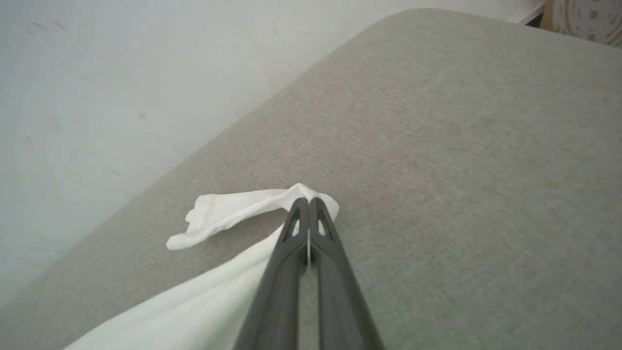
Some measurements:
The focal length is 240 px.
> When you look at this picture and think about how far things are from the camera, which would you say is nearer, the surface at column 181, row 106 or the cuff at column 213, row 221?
cuff at column 213, row 221
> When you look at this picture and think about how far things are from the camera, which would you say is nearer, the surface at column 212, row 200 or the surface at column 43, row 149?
surface at column 212, row 200
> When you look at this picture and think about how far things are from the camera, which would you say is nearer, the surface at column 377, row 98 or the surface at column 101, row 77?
surface at column 377, row 98
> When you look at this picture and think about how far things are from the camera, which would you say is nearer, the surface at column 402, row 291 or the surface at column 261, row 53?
surface at column 402, row 291
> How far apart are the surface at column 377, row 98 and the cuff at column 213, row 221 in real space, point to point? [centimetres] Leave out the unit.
18.4
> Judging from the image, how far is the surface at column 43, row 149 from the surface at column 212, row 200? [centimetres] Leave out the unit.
38.4
